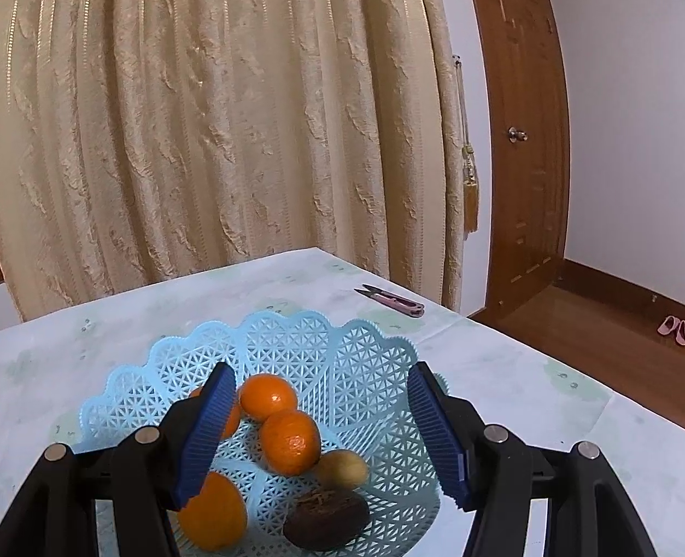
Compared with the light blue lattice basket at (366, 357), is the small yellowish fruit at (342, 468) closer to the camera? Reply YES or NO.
YES
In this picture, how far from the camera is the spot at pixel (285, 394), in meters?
The depth is 0.204 m.
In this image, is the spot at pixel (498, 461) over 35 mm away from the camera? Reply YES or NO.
YES
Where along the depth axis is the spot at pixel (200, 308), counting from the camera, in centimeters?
The camera is 39.3 cm from the spot at pixel (200, 308).
